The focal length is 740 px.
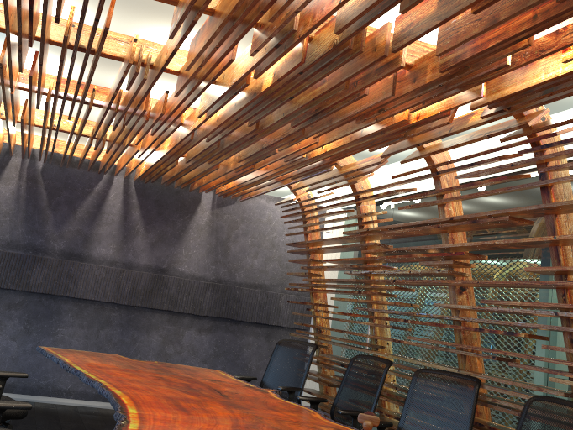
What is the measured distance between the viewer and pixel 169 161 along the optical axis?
27.6 ft

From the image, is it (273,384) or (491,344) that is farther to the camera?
(273,384)

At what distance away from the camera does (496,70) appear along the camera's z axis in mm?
3922

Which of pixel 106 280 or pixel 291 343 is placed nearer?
pixel 291 343

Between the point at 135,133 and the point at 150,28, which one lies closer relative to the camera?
the point at 150,28

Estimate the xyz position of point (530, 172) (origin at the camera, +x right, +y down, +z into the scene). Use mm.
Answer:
(2323, -398, 6914)

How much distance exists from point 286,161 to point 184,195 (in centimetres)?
344

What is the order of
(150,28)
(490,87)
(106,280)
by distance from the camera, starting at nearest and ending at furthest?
(490,87) → (150,28) → (106,280)

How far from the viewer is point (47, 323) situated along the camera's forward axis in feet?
32.1

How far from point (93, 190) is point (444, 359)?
16.7 feet

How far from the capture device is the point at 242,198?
10510mm

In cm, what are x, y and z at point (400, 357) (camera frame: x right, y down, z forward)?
(102, 125, 674)

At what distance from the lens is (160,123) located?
657 cm

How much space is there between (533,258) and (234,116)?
301 cm

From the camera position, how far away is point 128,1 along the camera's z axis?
18.0ft

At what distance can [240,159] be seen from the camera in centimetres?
761

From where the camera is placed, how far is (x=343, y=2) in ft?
11.0

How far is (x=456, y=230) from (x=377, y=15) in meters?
2.82

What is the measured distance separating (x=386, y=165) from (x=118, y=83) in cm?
509

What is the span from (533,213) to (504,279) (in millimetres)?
2298

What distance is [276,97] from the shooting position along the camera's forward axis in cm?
514

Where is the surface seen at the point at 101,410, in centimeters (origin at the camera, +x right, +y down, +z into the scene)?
(-229, 240, 976)

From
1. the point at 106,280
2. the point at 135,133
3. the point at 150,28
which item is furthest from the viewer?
the point at 106,280
